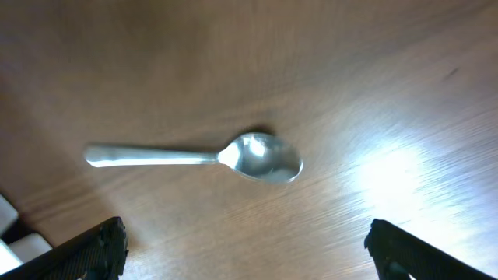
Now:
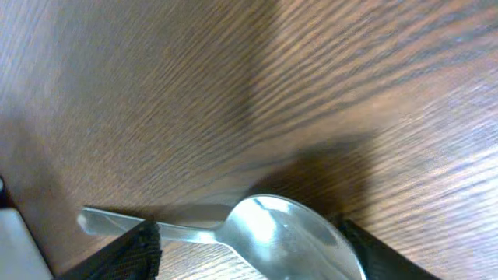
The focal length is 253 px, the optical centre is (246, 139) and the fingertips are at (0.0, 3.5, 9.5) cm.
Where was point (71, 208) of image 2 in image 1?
[61, 147]
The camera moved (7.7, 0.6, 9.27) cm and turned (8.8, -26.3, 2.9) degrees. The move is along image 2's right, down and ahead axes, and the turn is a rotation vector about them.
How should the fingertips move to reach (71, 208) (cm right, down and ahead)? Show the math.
Match in image 1: (61, 147)
Lens distortion: small
Corrected for the turn = (61, 147) rotated by (-8.8, 26.3, -2.9) degrees = (202, 187)
Shift in x = 202 - 71 = 131 px
Pixels from centre = 202 - 246 = -44 px
Depth = (focal length * move right - pixels from centre * move ahead) / shift = (253 * 7.7 - (-44) * 9.27) / 131 = (1948.1 - (-407.88)) / 131 = 2355.98 / 131 = 18.0 cm
Right of the camera: about -12.6 cm
Down from the camera: about 5.0 cm
From the fingertips = (right, down, depth) - fingertips = (-12.6, 5.0, 18.0) - (0.0, 3.5, 9.5) = (-12.6, 1.5, 8.5) cm
If I closed now, would that point be between the fingertips? no
